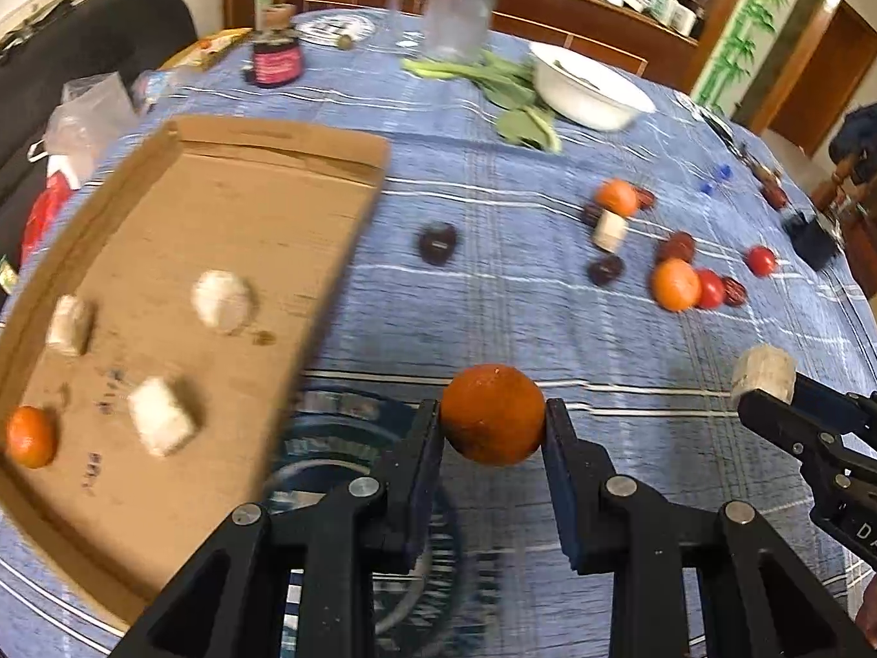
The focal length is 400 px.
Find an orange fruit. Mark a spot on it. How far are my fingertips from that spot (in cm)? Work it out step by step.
Where the fingertips would meet: at (492, 409), depth ≈ 13.1 cm
Orange fruit: at (492, 408), depth ≈ 10.6 cm
Ahead = object depth − fingertip depth = 10.6 − 13.1 = -2.5 cm
Right of the fingertips ≈ 0.0 cm
Down from the fingertips ≈ -0.7 cm
Straight-line distance = √(ahead² + right² + down²) = √((-2.5)² + 0.0² + (-0.7)²) = 2.6 cm
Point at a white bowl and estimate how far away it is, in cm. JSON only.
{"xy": [575, 84], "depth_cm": 33.9}
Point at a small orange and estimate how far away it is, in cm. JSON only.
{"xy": [614, 196], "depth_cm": 29.2}
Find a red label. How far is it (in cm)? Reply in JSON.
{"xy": [276, 67], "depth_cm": 31.2}
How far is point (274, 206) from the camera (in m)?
0.23
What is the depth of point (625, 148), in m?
0.39
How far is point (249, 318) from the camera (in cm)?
18.5
